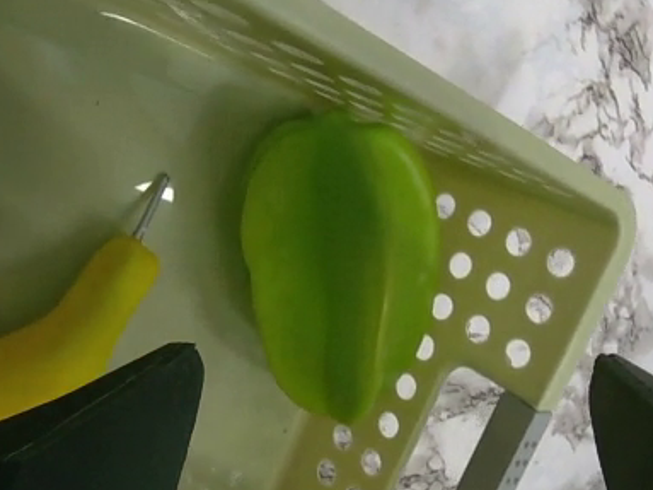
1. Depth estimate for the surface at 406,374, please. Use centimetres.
21.9 centimetres from the camera.
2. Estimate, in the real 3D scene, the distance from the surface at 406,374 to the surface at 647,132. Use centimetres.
Just about 19.9 centimetres.
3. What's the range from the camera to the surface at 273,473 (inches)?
The camera is 9.8 inches from the surface at 273,473.
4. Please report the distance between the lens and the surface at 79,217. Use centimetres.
The camera is 17.3 centimetres from the surface at 79,217.
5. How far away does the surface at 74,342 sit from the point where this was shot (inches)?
I'd say 6.4 inches.
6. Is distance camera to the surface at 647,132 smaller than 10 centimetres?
no
